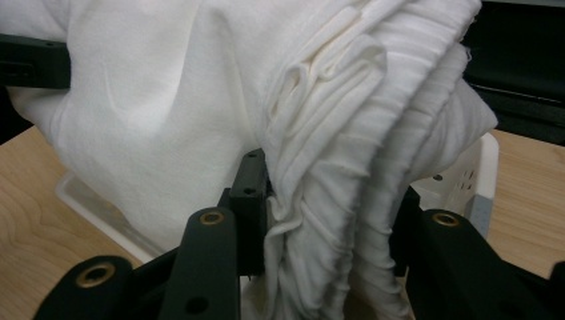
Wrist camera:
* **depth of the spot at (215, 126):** 0.101 meters
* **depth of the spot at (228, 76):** 0.096 meters
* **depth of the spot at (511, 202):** 0.266 meters
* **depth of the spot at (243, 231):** 0.077 meters
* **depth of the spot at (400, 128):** 0.066 meters
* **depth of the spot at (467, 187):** 0.210 meters
